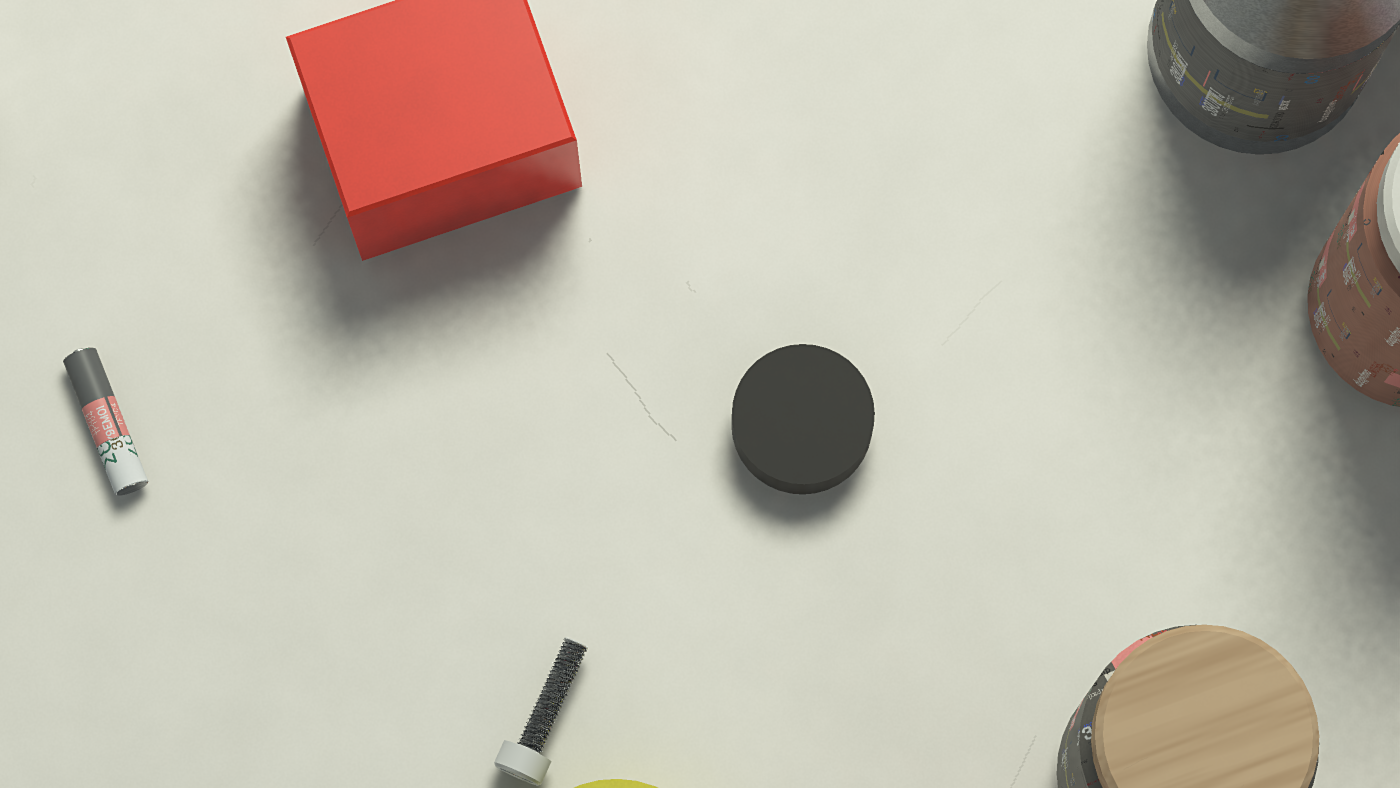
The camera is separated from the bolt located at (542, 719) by one hundred nineteen centimetres.
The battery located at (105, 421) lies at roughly one hundred twenty-one centimetres from the camera.
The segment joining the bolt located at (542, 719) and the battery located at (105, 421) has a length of sixteen centimetres.
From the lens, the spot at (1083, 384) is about one hundred twenty-two centimetres away.
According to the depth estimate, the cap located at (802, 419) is one hundred twenty centimetres from the camera.
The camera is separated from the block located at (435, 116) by one hundred eighteen centimetres.
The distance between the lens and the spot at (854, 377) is one hundred twenty-one centimetres.
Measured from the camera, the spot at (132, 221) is one hundred twenty-three centimetres away.
